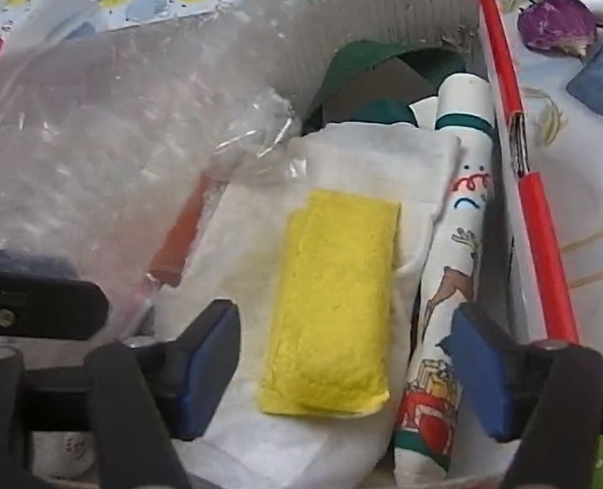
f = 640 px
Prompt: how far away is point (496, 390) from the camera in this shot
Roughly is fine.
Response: ~10 cm

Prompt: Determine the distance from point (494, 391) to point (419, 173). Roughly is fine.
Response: ~14 cm

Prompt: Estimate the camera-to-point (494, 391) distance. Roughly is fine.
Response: ~10 cm

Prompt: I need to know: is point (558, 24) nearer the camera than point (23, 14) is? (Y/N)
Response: Y

